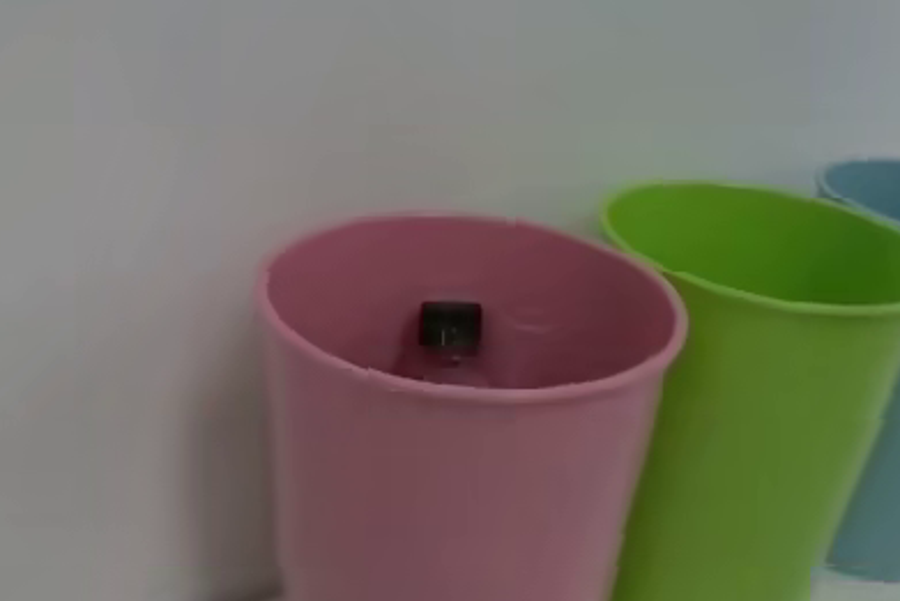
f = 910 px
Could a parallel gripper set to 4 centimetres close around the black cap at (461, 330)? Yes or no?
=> Yes.
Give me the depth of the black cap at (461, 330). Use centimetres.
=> Around 40.5 centimetres.
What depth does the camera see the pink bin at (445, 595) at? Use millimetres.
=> Around 335 millimetres.
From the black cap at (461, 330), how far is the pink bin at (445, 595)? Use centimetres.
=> Around 12.6 centimetres.
